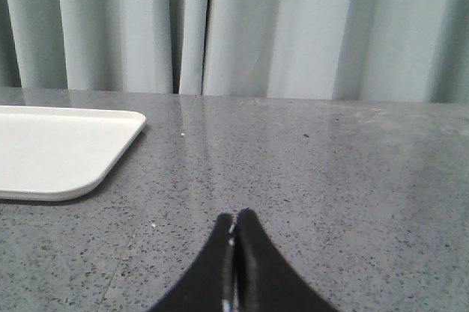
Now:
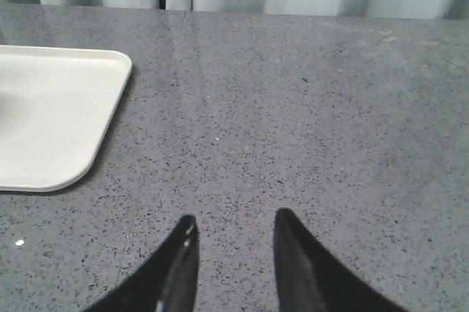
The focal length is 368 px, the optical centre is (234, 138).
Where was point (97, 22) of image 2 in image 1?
[116, 99]
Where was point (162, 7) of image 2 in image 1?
[176, 92]
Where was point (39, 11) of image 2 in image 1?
[65, 93]
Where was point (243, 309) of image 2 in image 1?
hidden
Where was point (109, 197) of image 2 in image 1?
[115, 207]
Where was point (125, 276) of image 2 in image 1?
[125, 266]
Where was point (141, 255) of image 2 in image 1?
[143, 250]
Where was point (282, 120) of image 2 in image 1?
[286, 160]
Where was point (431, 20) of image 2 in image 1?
[419, 103]
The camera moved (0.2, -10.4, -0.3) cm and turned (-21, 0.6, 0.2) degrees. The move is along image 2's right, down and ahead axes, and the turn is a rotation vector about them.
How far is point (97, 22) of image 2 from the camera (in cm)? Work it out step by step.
In image 1: (116, 99)
Lens distortion: small
Without the rotation = (116, 99) rotated by (21, -0.6, -0.2) degrees = (97, -50)
Shift in y = -50 − 22 = -72 px
Pixels from centre = -50 − 138 = -188 px
Depth = (focal length × move down − pixels from centre × move ahead) ÷ shift = (368 × (-10.4) − (-188) × (-0.3)) ÷ (-72) = (-3827.2 − 56.4) ÷ (-72) = -3883.6 ÷ (-72) = 53.9 cm
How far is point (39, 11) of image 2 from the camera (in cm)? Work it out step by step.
In image 1: (65, 93)
Lens distortion: small
Without the rotation = (65, 93) rotated by (21, -0.6, -0.2) degrees = (39, -57)
Shift in y = -57 − 11 = -68 px
Pixels from centre = -57 − 138 = -195 px
Depth = (focal length × move down − pixels from centre × move ahead) ÷ shift = (368 × (-10.4) − (-195) × (-0.3)) ÷ (-68) = (-3827.2 − 58.5) ÷ (-68) = -3885.7 ÷ (-68) = 57.1 cm
